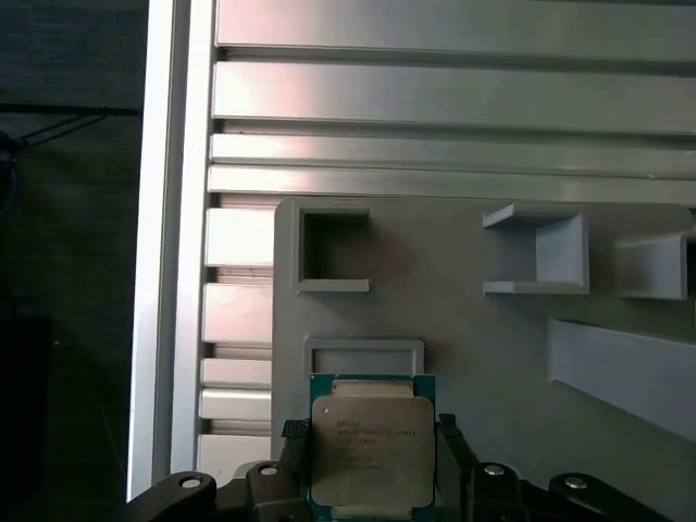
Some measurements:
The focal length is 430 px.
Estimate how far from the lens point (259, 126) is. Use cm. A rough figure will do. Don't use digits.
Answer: twenty-three centimetres
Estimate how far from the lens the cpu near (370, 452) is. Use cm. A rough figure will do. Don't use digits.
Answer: fifteen centimetres
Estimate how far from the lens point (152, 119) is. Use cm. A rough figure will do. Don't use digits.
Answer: twenty-three centimetres
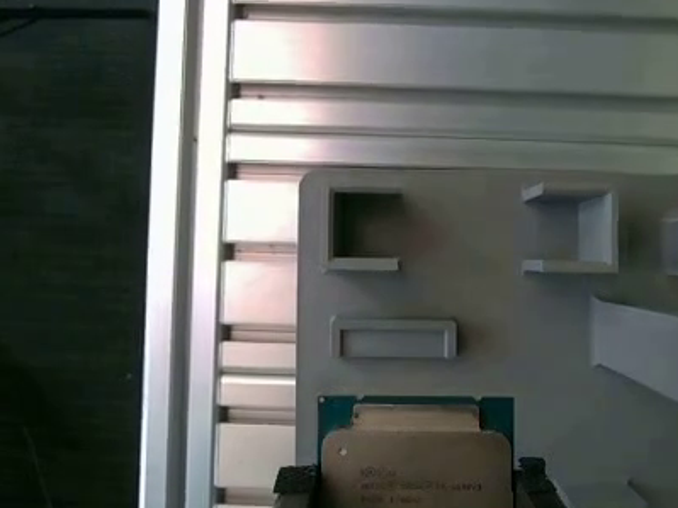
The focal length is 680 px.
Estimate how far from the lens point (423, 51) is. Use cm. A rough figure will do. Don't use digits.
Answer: thirty-three centimetres
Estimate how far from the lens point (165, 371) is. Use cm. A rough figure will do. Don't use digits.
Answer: thirty-four centimetres
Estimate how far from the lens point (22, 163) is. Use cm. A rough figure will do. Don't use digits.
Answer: one hundred twenty-two centimetres
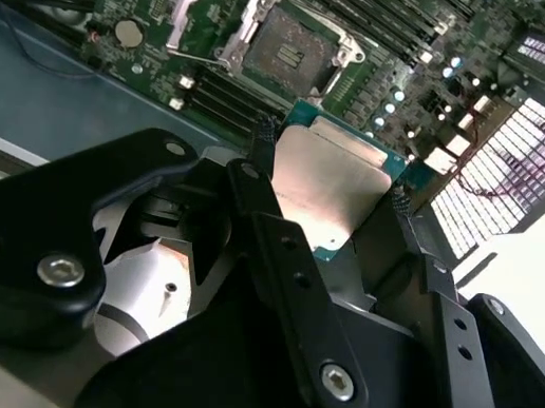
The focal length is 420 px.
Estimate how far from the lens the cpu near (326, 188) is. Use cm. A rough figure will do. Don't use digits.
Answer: fifteen centimetres
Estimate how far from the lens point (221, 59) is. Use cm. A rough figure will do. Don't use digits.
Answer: thirty-two centimetres
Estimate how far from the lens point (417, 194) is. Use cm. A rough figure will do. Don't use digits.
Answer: thirty-seven centimetres
